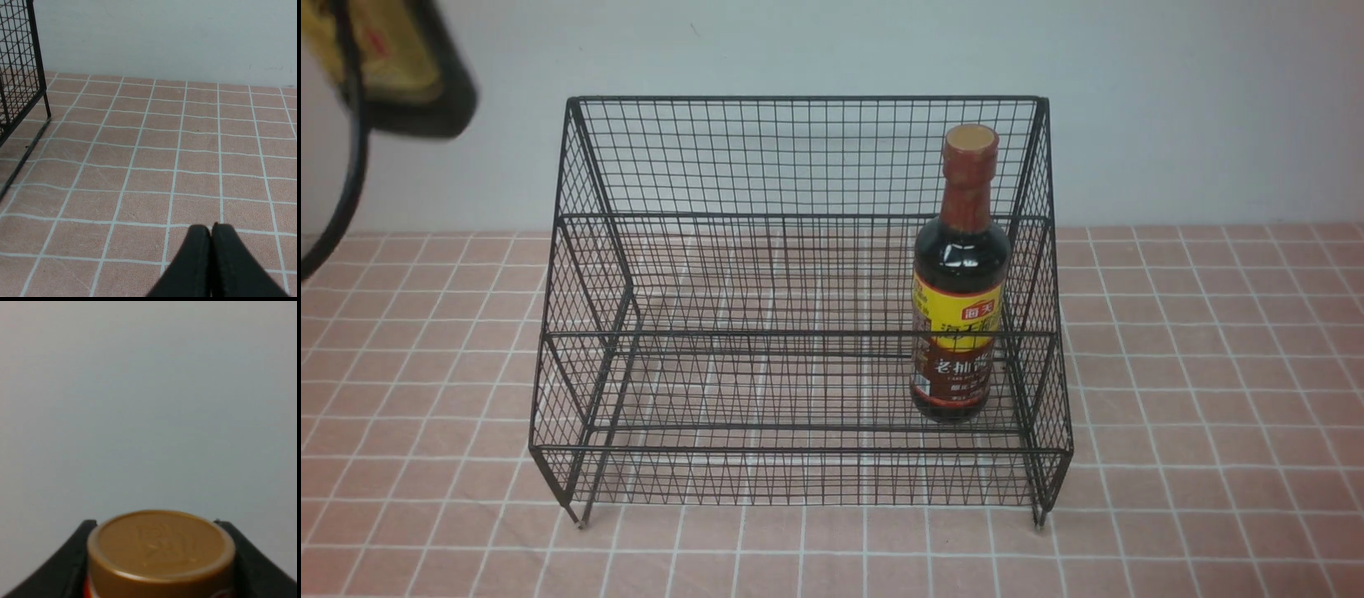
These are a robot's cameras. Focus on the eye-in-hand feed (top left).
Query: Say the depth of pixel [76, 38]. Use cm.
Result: 57.7
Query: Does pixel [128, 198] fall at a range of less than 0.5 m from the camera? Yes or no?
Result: Yes
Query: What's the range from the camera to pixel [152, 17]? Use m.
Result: 0.542
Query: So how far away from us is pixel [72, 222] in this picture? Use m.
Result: 0.349
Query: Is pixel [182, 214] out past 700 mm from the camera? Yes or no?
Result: No
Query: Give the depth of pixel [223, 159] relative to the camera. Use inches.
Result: 16.7
